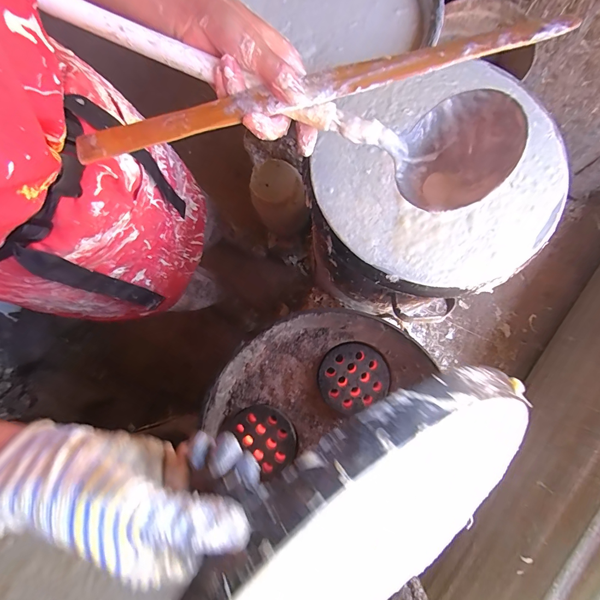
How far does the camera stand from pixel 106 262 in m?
0.483

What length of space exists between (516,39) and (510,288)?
1270 millimetres

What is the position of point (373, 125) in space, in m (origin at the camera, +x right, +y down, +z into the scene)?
(0.060, -0.143, 0.280)

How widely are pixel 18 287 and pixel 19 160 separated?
0.857 ft

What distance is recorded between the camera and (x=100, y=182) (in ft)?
1.318

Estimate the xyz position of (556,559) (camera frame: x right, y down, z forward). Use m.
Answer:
(0.588, 0.594, 0.785)

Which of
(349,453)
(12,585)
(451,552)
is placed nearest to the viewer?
(349,453)

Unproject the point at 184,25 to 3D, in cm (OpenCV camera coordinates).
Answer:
(-9.5, -22.6, 28.2)

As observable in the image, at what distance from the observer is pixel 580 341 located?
1198 mm

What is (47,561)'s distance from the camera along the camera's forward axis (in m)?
0.433

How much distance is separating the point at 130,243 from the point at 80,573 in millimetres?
431

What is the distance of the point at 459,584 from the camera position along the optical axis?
90.6cm

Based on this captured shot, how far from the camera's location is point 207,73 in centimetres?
28.5

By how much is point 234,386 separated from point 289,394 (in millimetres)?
81

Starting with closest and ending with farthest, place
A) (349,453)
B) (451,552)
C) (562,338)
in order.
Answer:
(349,453) < (451,552) < (562,338)

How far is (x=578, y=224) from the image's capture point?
57.02 inches

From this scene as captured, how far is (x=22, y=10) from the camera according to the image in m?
0.245

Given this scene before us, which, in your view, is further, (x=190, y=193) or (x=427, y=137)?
(x=190, y=193)

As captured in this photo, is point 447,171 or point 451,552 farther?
point 451,552

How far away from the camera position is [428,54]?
0.276 m

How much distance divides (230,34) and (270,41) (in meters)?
0.031

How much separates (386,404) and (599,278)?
1520mm
